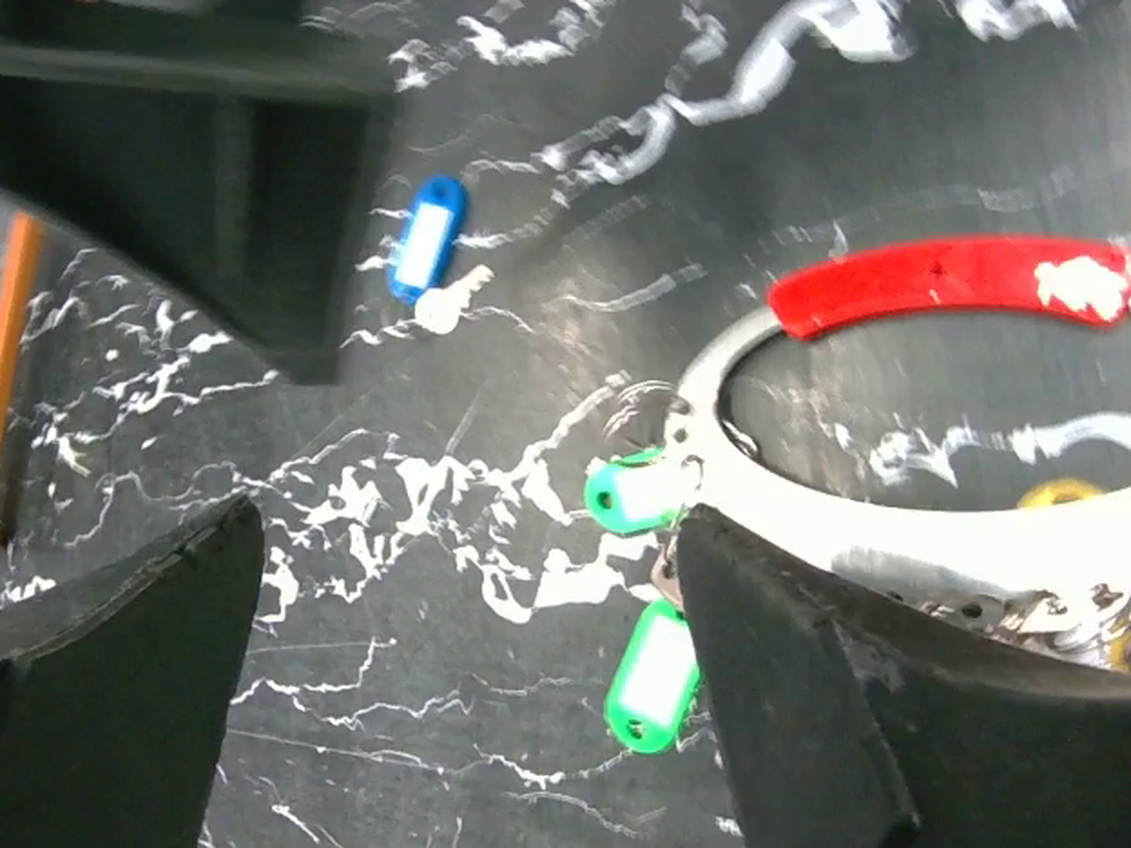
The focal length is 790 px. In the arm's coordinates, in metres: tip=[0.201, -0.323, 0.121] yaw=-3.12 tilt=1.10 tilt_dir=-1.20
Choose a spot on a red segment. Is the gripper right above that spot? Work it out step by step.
Red segment: at (959, 283)
Spot straight below the gripper: (659, 514)
Gap right in the image ≈ 0.080 m
Gap up in the image ≈ 0.056 m
Image right, in the arm's axes = (cos(yaw), sin(yaw)) = (cos(-3.12), sin(-3.12)) = (-1.000, -0.022)
Image up, in the arm's axes = (-sin(yaw), cos(yaw)) = (0.022, -1.000)
Move = gap right × image right + gap up × image up = 0.080 × (-1.000, -0.022) + 0.056 × (0.022, -1.000) = (-0.079, -0.058) m
New position = tip + move = (0.201, -0.323) + (-0.079, -0.058) = (0.122, -0.381) m
Length of the move = √((-0.079)² + (-0.058)²) = 0.098 m
Lined up (within 0.02 m)? 0.098 ≥ 0.02, so no
